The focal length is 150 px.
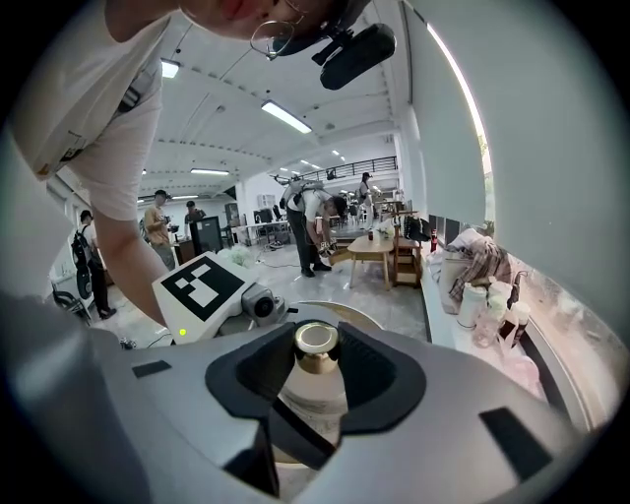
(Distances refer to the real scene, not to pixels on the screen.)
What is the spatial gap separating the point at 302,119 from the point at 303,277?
2.947 metres

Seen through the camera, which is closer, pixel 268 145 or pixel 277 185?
pixel 268 145

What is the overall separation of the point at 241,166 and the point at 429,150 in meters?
4.775

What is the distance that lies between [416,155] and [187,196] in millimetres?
6712

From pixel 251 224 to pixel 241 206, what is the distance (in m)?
0.752

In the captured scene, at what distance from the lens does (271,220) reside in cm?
490.4

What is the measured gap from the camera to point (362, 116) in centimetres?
232.0

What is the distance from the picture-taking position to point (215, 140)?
2.350 meters

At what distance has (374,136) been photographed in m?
2.712

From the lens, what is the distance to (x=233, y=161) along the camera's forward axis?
11.710ft

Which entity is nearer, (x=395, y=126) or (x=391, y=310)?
(x=391, y=310)

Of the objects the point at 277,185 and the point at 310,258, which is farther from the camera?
the point at 277,185

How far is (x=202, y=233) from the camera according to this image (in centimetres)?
181.8

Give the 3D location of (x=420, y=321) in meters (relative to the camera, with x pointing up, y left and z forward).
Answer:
(-0.528, -0.784, 0.934)

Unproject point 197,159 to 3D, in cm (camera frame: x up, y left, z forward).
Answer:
(235.5, 307.0, 284.3)

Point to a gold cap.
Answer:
(318, 341)

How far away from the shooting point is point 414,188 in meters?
1.853

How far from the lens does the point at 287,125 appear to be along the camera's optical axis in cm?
247.1
